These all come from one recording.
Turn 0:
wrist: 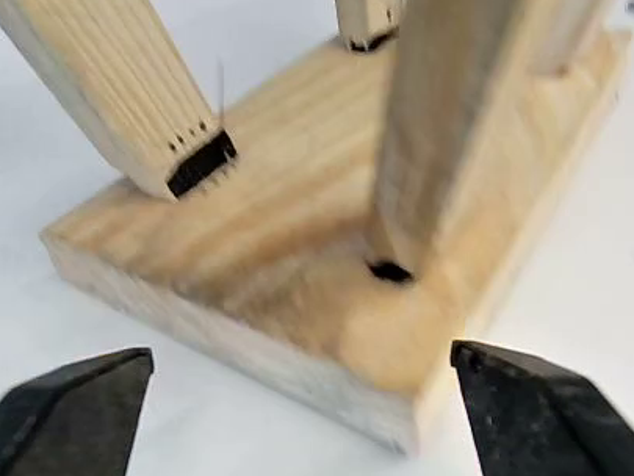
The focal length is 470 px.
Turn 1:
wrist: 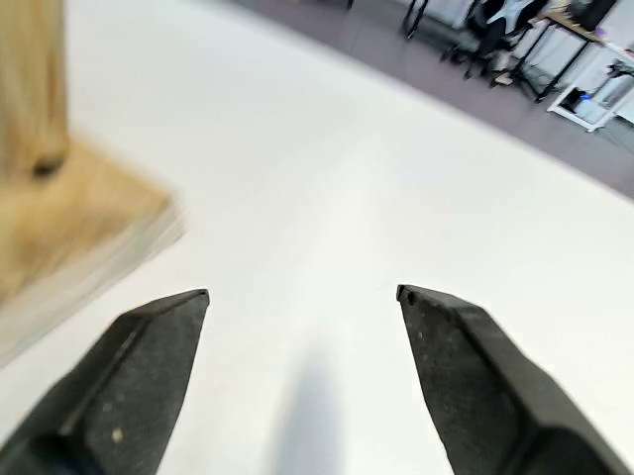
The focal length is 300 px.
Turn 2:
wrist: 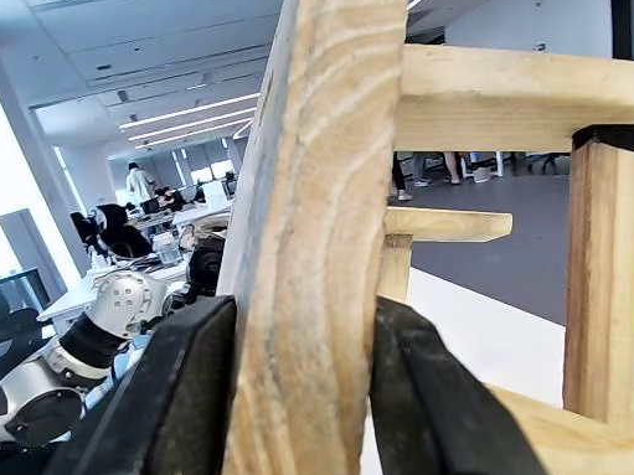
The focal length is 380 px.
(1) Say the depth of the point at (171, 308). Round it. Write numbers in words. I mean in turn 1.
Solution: Eight centimetres.
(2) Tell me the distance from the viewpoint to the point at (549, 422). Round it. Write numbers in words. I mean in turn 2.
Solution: Ten centimetres.
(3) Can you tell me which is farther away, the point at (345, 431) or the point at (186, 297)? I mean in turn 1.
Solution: The point at (345, 431).
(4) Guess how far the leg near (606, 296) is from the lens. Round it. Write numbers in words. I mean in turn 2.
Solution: Twelve centimetres.
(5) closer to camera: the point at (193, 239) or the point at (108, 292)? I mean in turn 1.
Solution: The point at (108, 292).
